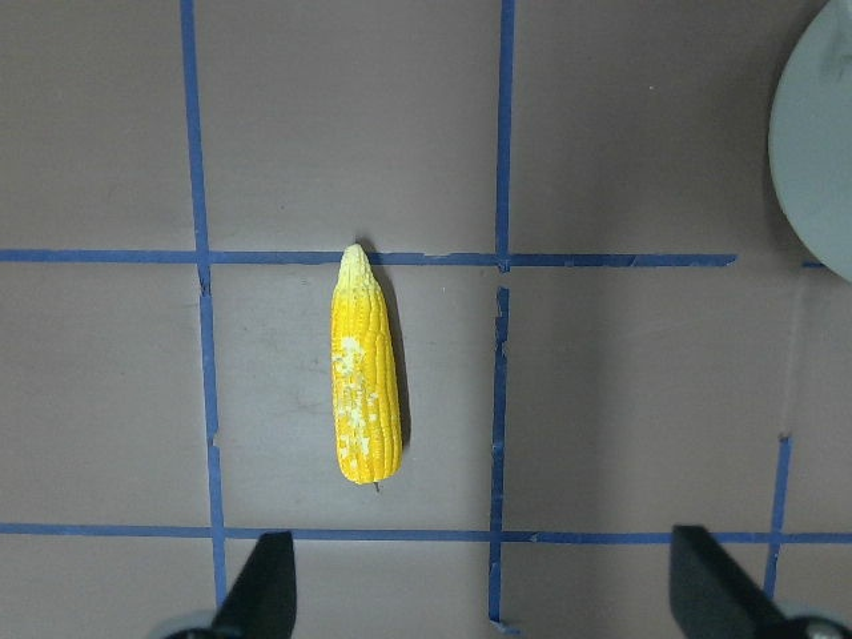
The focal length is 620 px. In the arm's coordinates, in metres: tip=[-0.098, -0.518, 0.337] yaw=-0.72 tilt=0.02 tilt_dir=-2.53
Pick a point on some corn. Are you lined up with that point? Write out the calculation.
Corn: at (365, 398)
Going straight down, the gripper lands at: (450, 335)
Gap right in the picture: about -0.065 m
Gap up in the picture: about -0.040 m
Picture right, in the arm's axes = (cos(yaw), sin(yaw)) = (cos(-0.72), sin(-0.72)) = (0.752, -0.659)
Picture up, in the arm's axes = (-sin(yaw), cos(yaw)) = (0.659, 0.752)
Move = gap right * picture right + gap up * picture up = -0.065 * (0.752, -0.659) + (-0.040) * (0.659, 0.752) = (-0.075, 0.013) m
New position = tip + move = (-0.098, -0.518) + (-0.075, 0.013) = (-0.173, -0.505) m
Distance to move = sqrt((-0.075)^2 + 0.013^2) = 0.076 m
Lined up (within 0.02 m)? 0.076 >= 0.02, so no
